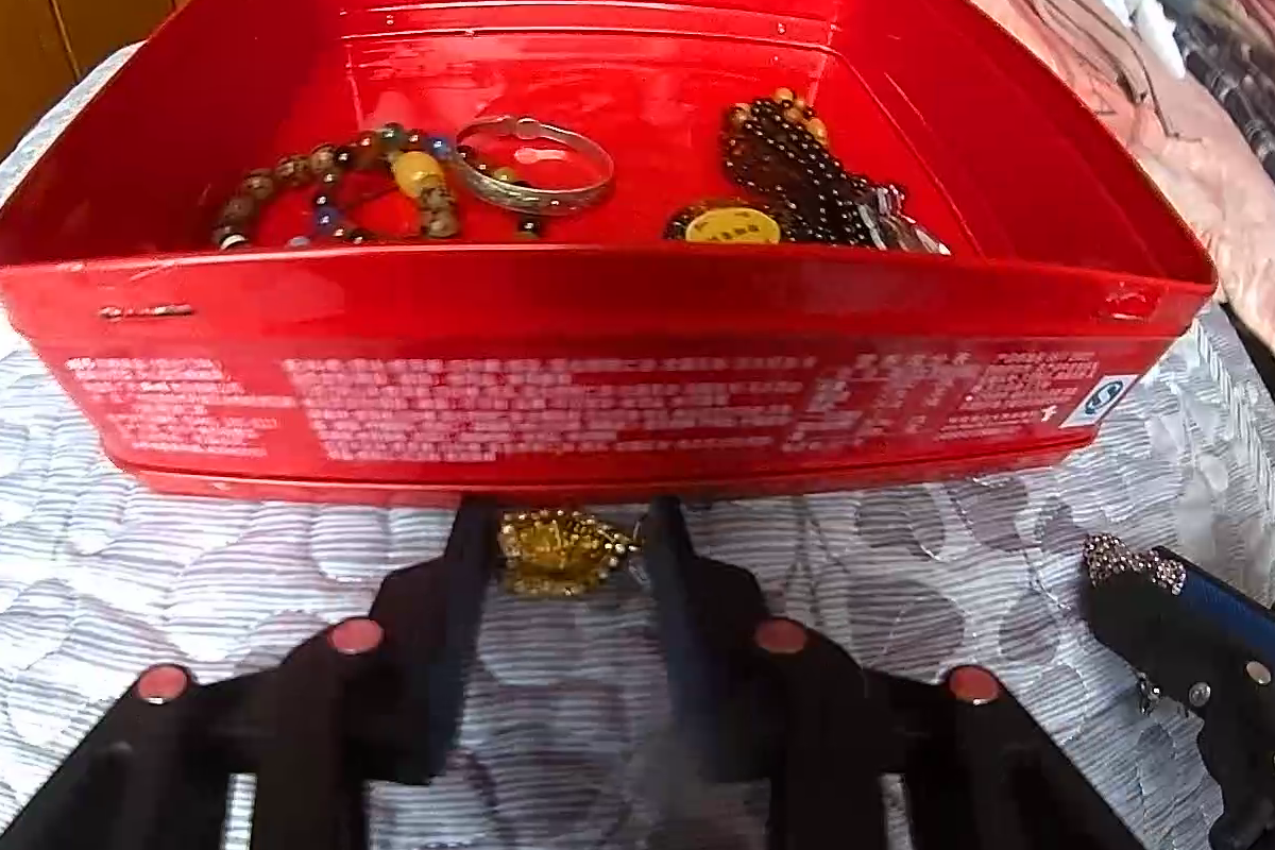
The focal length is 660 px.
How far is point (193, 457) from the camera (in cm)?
10.8
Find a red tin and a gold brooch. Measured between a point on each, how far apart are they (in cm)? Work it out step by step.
Red tin: pixel (565, 395), depth ≈ 9.6 cm
Gold brooch: pixel (560, 550), depth ≈ 11.8 cm
Gap across the image ≈ 3.0 cm
Depth gap = 11.8 − 9.6 = 2.2 cm
Straight-line distance = √(gap across the image² + depth gap²) = √(3.0² + 2.2²) = 3.7 cm
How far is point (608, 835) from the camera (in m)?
0.09
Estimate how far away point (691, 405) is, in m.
0.10
